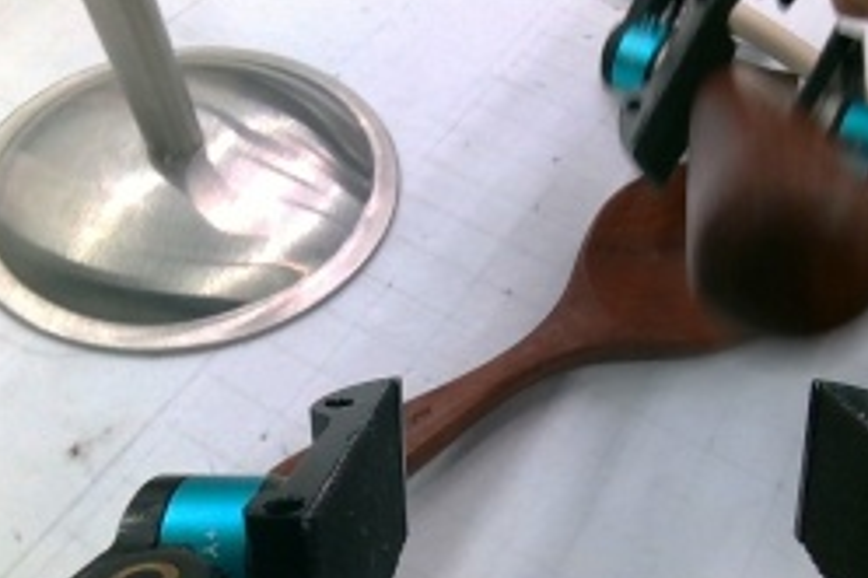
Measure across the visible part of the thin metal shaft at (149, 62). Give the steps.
Actual size ≈ 1.8 cm
Edge pixels: (119, 76), (174, 52)
Size in the image = √((174 - 119)² + (76 - 52)²) = 60 px
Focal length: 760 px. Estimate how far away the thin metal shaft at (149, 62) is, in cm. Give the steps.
Depth = focal length · actual size / size in the image = 760 · 1.8 / 60 = 22.8 cm
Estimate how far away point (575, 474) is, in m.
0.231
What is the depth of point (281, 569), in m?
0.074
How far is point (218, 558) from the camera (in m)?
0.078
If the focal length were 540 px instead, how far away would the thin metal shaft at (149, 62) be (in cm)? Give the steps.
Depth = focal length · actual size / size in the image = 540 · 1.8 / 60 = 16.2 cm
